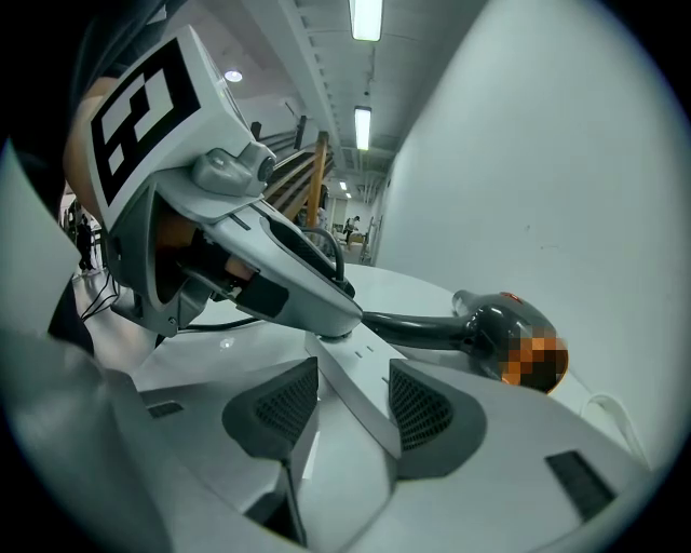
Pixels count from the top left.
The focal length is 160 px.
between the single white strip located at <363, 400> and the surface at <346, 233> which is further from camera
the surface at <346, 233>
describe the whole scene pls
A wide-angle view from a gripper shows its two dark fingers over a white round-edged table, with a dark hair dryer lying on it beside a pale wall. On the left, another grey device carrying a black and white square marker reaches in. Behind is a long indoor space with ceiling lights and wooden stairs or slats.
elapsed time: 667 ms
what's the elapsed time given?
667 ms
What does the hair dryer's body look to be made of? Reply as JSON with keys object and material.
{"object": "hair dryer body", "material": "plastic"}
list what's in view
A gripper with two dark textured fingers, a second handheld device with a black and white marker, a dark hair dryer, a white table, a wall, ceiling lights and some people in the background.
